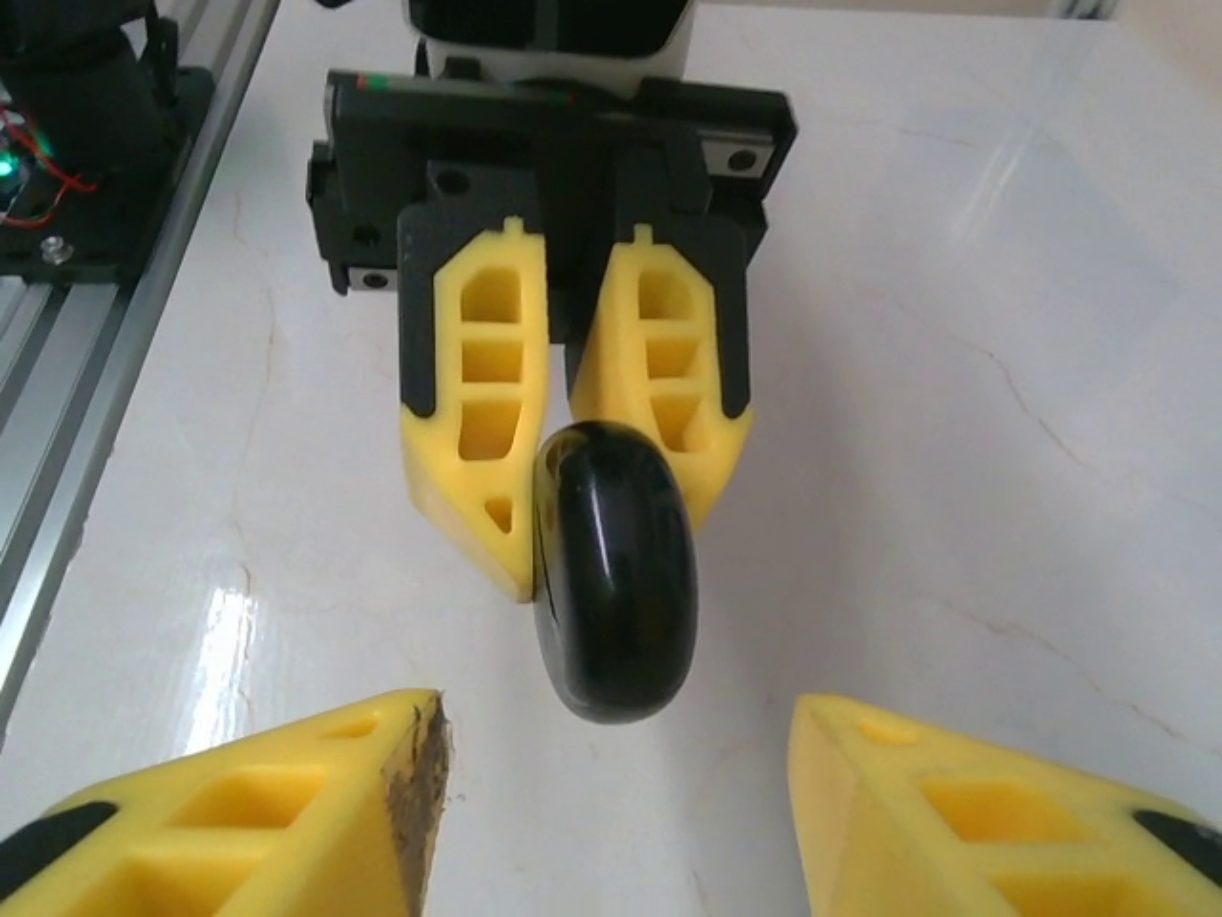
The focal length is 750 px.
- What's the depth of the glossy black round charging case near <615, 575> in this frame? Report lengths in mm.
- About 107 mm from the camera.
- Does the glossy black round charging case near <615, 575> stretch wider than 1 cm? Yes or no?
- Yes.
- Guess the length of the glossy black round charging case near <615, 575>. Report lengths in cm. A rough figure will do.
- I'd say 5 cm.
